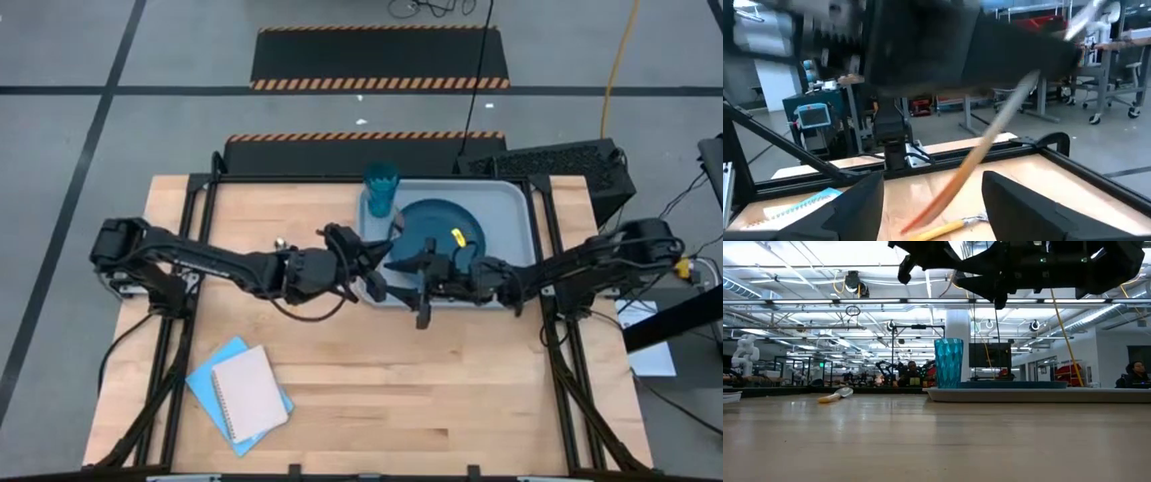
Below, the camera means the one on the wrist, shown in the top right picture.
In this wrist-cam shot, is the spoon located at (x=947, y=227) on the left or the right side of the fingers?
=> Confirmed: right.
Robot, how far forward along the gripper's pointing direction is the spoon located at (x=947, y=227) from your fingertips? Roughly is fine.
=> About 9 inches along the axis.
